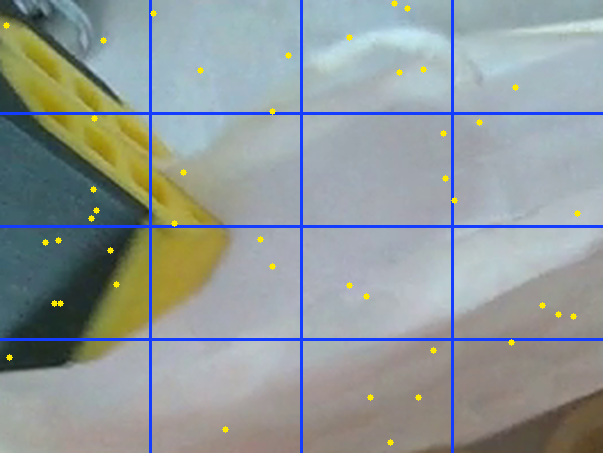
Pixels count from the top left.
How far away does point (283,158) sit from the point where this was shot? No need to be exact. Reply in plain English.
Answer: Measured from the camera, point (283,158) is 18cm away.
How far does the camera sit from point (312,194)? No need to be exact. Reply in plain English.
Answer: In this image, the depth of point (312,194) is roughly 19cm.
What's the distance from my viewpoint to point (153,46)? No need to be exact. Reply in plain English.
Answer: The camera is separated from point (153,46) by 50cm.
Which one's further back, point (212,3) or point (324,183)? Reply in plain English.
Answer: Looking at point (212,3) and point (324,183), the one further back is point (212,3).
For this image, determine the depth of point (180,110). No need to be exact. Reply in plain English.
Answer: The z-distance from the camera to point (180,110) is 48cm.
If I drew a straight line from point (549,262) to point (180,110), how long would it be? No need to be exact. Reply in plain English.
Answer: Measured point to point, point (549,262) and point (180,110) are 30cm apart.
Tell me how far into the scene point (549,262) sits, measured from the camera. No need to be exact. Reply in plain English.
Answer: The depth of point (549,262) is 22cm.
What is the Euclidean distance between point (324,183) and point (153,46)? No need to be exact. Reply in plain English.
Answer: The segment joining point (324,183) and point (153,46) has a length of 34cm.
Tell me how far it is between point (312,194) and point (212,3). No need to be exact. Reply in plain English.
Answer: Going straight from point (312,194) to point (212,3) covers 33cm.
